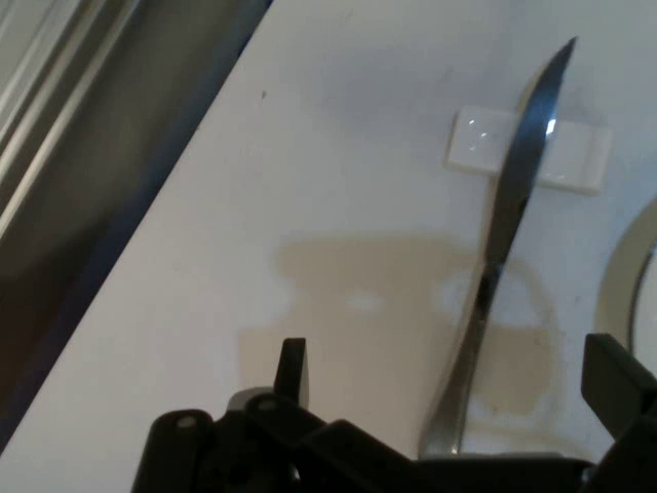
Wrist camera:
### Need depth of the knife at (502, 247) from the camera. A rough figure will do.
It's roughly 32 cm from the lens.

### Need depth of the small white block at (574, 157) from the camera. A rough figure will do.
It's roughly 30 cm from the lens.

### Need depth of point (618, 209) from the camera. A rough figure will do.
It's roughly 31 cm from the lens.

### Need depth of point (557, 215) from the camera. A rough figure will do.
It's roughly 32 cm from the lens.

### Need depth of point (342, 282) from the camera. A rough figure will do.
It's roughly 35 cm from the lens.

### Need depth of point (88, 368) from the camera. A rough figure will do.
It's roughly 39 cm from the lens.

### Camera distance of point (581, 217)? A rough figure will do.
It's 31 cm away.

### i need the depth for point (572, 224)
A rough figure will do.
That's 32 cm.

